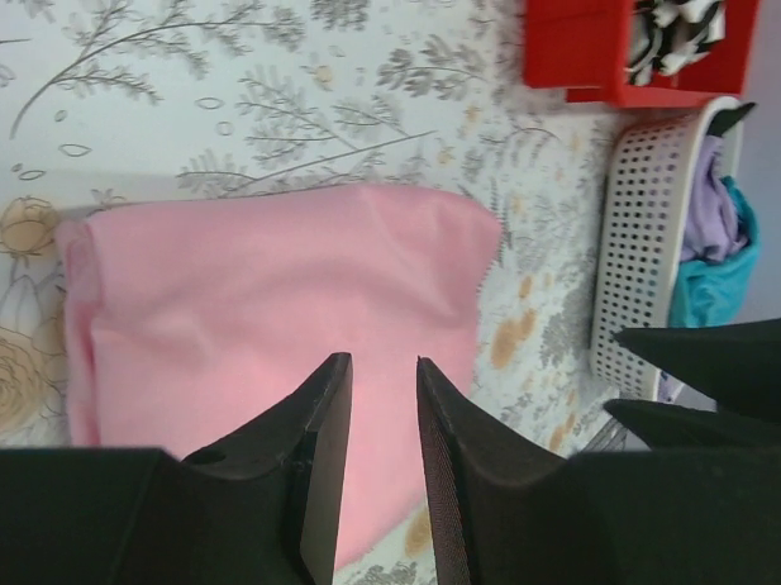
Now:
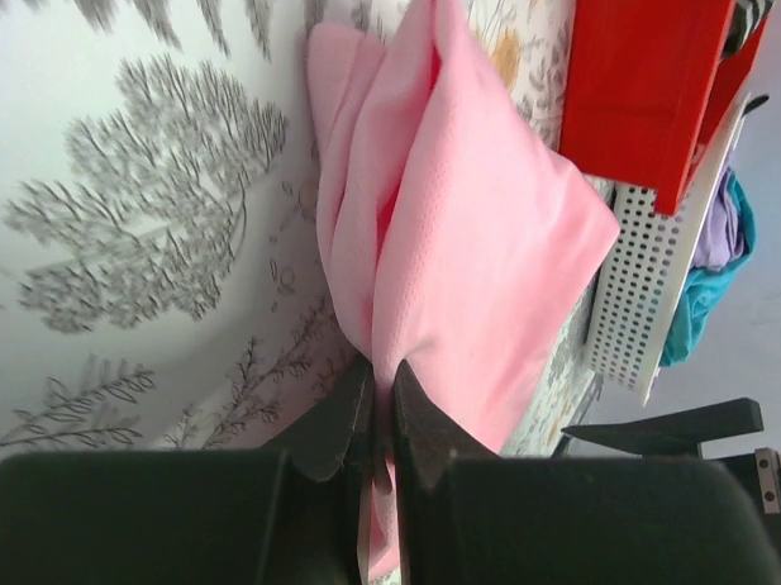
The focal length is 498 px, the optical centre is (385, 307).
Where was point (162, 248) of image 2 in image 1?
out of view
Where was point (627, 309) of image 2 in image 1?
[626, 297]
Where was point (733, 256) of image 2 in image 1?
[734, 245]
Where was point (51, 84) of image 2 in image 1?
out of view
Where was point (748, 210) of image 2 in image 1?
[749, 211]
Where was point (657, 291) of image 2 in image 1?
[653, 272]
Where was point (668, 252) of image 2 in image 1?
[660, 228]
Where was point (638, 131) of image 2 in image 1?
[580, 32]
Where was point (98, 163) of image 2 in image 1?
out of view
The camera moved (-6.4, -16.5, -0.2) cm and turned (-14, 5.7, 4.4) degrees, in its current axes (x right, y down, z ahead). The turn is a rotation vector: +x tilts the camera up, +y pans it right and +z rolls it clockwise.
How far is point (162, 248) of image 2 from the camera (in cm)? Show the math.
In image 1: out of view, so can't triangulate
Estimated depth ≈ 11.5 cm
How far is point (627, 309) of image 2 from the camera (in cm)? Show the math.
In image 1: (626, 297)
Lens distortion: small
Without the rotation = (626, 297) rotated by (14, -5.7, -4.4) degrees = (569, 158)
Parallax in y = 158 - 309 = -151 px
Pixels from centre = 158 - 307 = -149 px
Depth = (focal length * move down - pixels from centre * move ahead) / parallax = (498 * (-16.5) - (-149) * (-0.2)) / (-151) = (-8217 - 29.8) / (-151) = -8246.8 / (-151) = 54.6 cm
